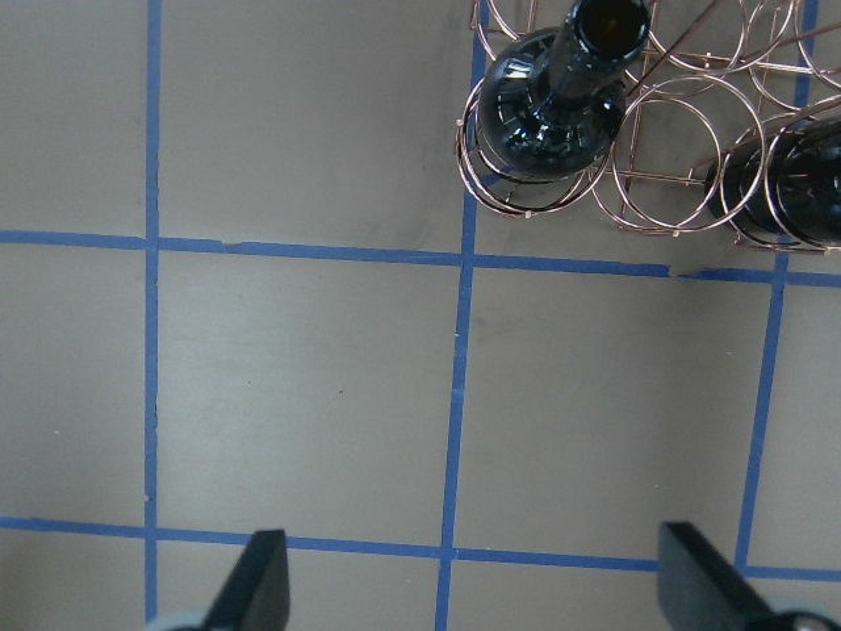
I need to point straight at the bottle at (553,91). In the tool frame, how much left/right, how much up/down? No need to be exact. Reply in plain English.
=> The sideways and vertical offset from the gripper's axis to the bottle at (553,91) is 0.04 meters to the right and 0.14 meters up.
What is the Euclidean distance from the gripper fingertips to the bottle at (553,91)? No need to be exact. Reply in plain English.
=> The separation between the fingertips and the bottle at (553,91) measures 0.18 meters.
